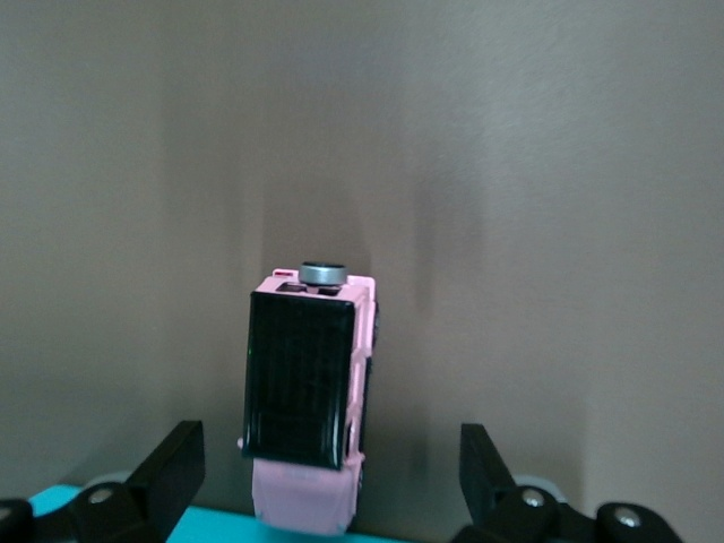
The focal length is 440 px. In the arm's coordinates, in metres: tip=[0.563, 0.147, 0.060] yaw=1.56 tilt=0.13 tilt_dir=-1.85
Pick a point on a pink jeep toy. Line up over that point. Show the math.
Pink jeep toy: at (312, 321)
Spot straight below the gripper: (335, 432)
Error right in the image ≈ -0.007 m
Error up in the image ≈ 0.042 m
Image right, in the arm's axes = (cos(yaw), sin(yaw)) = (cos(1.56), sin(1.56)) = (0.011, 1.000)
Image up, in the arm's axes = (-sin(yaw), cos(yaw)) = (-1.000, 0.011)
Move = error right × image right + error up × image up = -0.007 × (0.011, 1.000) + 0.042 × (-1.000, 0.011) = (-0.042, -0.007) m
Target = tip + move = (0.563, 0.147) + (-0.042, -0.007) = (0.521, 0.140) m
Distance to move = √((-0.042)² + (-0.007)²) = 0.043 m
Lined up to begin with (within 0.02 m)? 0.043 ≥ 0.02, so no
